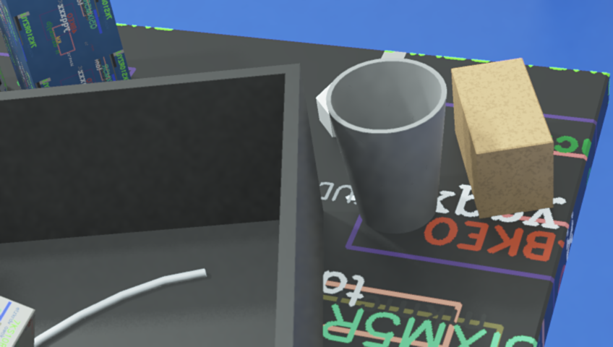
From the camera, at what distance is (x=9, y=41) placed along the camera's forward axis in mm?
900

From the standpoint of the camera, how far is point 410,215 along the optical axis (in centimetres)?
79.2

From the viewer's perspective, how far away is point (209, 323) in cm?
76.1

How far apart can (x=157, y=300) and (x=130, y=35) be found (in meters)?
0.301

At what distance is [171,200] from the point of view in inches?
31.96

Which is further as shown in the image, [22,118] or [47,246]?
[47,246]

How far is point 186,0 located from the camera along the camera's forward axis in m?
2.579

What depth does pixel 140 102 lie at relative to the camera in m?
0.759

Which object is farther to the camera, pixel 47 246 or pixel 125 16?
pixel 125 16

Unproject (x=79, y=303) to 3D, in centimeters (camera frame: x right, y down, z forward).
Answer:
(-14.1, 8.1, 78.8)

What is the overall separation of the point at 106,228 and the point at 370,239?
17.3 cm

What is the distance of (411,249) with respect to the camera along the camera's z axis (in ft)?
2.596

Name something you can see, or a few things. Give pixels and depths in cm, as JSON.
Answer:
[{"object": "box", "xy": [503, 138], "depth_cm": 77.4}]

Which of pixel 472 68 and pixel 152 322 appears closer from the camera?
pixel 152 322

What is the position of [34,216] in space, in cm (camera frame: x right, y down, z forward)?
(-17.7, 2.8, 82.2)

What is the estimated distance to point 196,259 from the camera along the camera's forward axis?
0.804 metres

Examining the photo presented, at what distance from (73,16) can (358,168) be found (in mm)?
228

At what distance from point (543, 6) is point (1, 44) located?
5.126 ft
